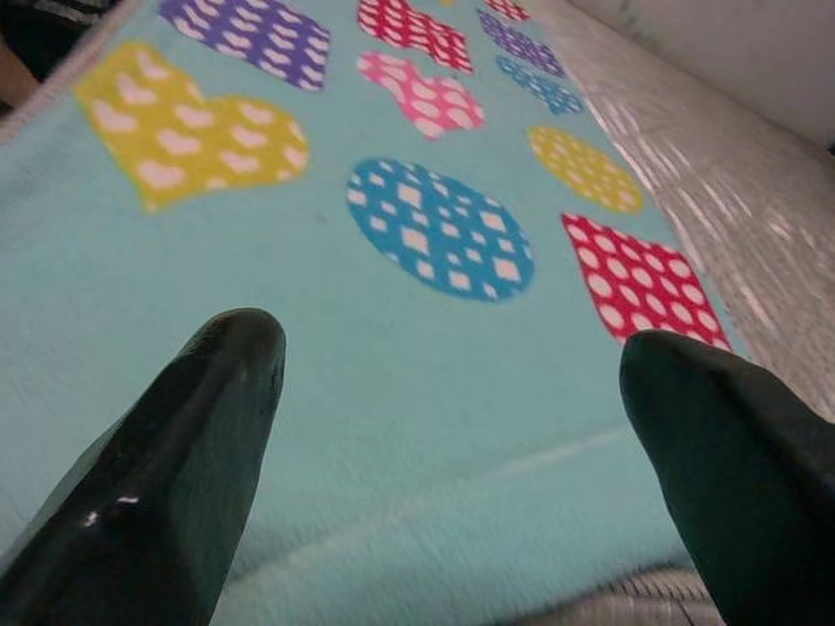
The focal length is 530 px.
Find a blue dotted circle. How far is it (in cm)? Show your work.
Position in the image: (448, 234)
Edge pixels: (349, 182), (529, 279)
Span in pixels = √((529 − 349)² + (279 − 182)²) = 204 px
Physical span ≈ 12.6 cm
Distance = focal length × physical span / span in pixels = 530 × 12.6 / 204 = 32.7 cm
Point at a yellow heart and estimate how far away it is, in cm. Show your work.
Position in the image: (578, 163)
Edge pixels: (529, 135), (641, 202)
Span in pixels = √((641 − 529)² + (202 − 135)²) = 131 px
Physical span ≈ 12.9 cm
Distance = focal length × physical span / span in pixels = 530 × 12.9 / 131 = 52.2 cm
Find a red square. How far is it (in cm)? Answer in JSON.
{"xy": [642, 283], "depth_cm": 40.8}
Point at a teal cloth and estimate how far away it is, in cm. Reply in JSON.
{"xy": [457, 476], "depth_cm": 19.9}
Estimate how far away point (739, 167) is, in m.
0.88
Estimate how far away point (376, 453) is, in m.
0.20
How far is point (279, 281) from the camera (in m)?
0.24
